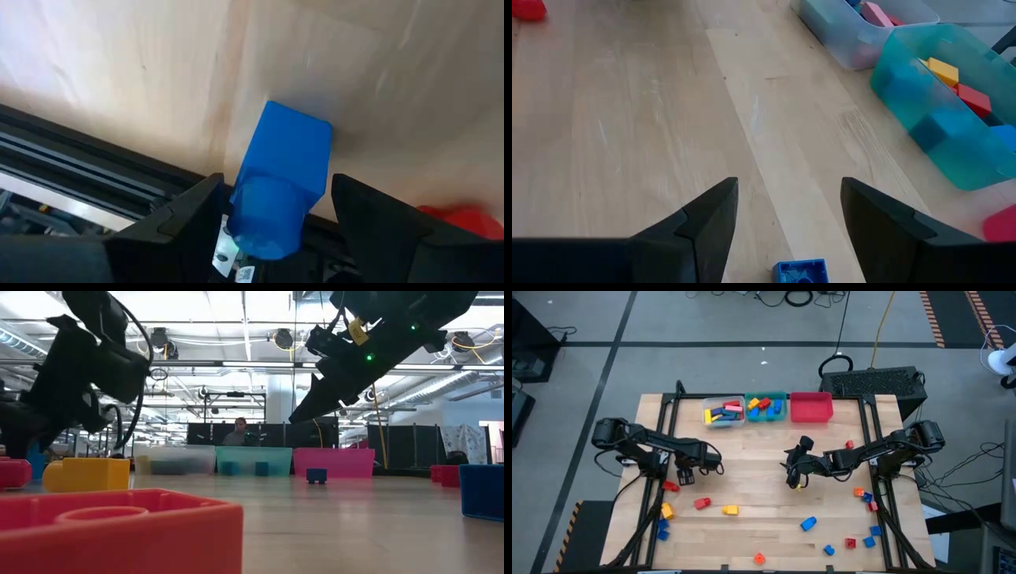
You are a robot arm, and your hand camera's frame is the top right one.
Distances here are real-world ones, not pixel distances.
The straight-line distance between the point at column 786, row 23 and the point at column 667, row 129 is 9.5 inches.
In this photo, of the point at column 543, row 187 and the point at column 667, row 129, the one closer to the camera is the point at column 543, row 187.
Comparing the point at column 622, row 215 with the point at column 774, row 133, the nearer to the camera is the point at column 622, row 215.
